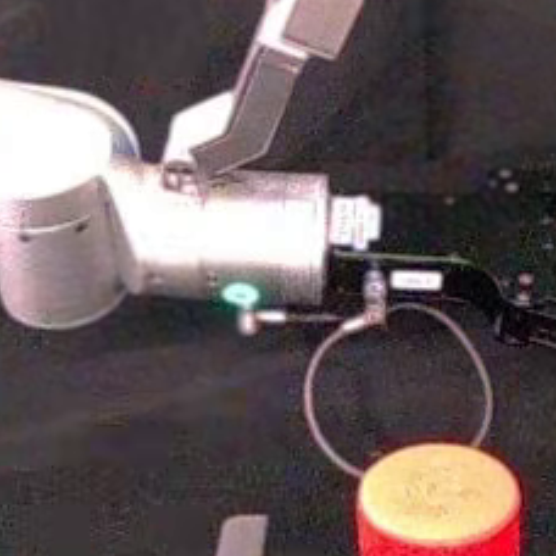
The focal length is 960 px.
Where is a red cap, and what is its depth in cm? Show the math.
Position in the image: (437, 503)
Edge pixels: (359, 547), (518, 547)
Size in pixels = 518 - 359 = 159 px
Actual size: about 2.7 cm
Depth = focal length * actual size / size in pixels = 960 * 2.7 / 159 = 16.3 cm
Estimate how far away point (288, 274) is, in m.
0.40
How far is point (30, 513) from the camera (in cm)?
43.0
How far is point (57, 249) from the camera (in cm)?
38.5
